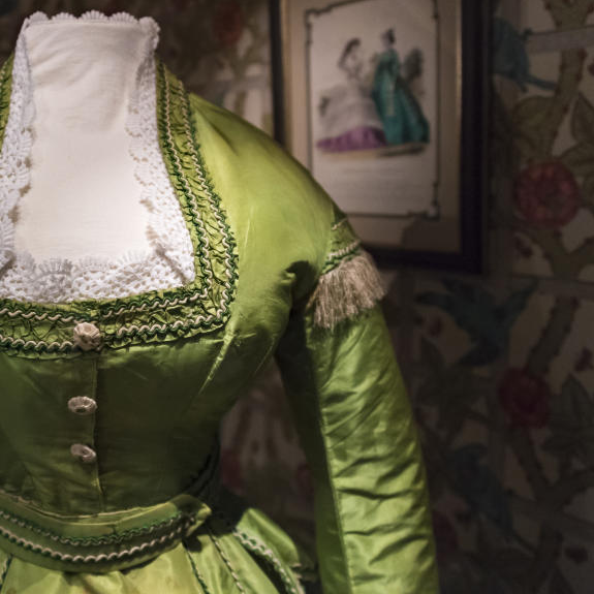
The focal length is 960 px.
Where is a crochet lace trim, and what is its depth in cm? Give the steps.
Pixel: (153, 197)
Opposite edges: (76, 299), (97, 11)
Span in pixels = sqrt((97 - 76)**2 + (299 - 11)**2) = 289 px
True span ~ 23.4 cm
Depth = focal length * true span / span in pixels = 960 * 23.4 / 289 = 77.7 cm
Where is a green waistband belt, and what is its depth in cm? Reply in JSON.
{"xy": [89, 530], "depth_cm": 83.7}
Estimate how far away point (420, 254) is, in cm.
123.9
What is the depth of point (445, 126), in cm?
118.0
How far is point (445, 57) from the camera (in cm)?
116.7
